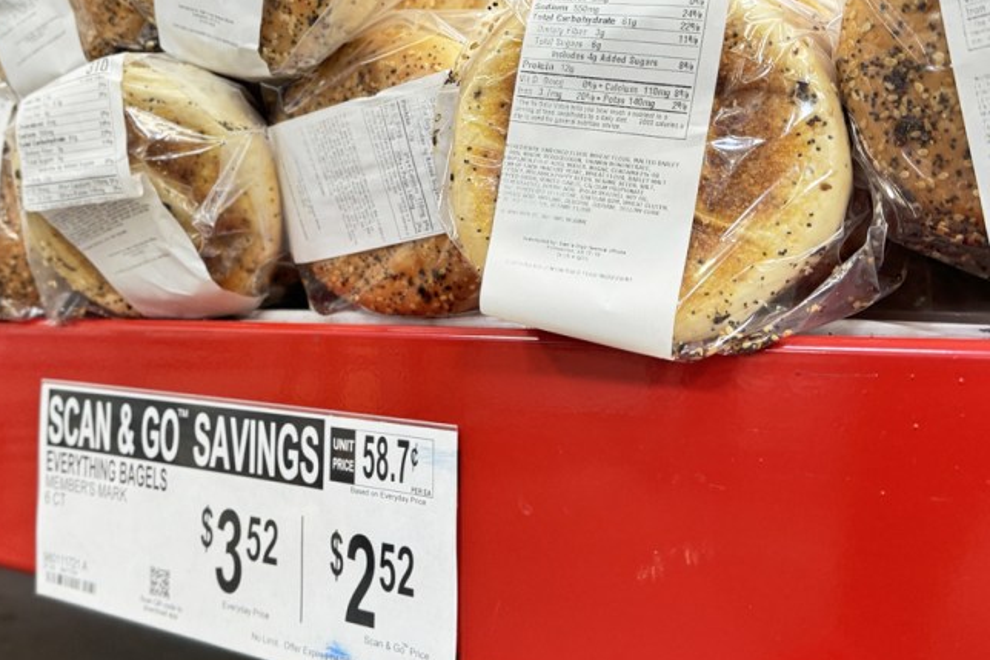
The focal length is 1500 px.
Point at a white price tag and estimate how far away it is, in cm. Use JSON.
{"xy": [257, 531], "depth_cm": 49.6}
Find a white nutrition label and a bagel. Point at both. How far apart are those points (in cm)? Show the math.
White nutrition label: pixel (607, 151), depth ≈ 41.7 cm
Bagel: pixel (737, 177), depth ≈ 41.3 cm
Offset in the image plane ≈ 3.6 cm
Depth offset = 41.7 - 41.3 = 0.4 cm
Straight-line distance = √(offset in the image plane² + depth offset²) = √(3.6² + 0.4²) = 3.6 cm
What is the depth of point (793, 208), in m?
0.409
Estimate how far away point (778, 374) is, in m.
0.401
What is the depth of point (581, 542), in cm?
42.7
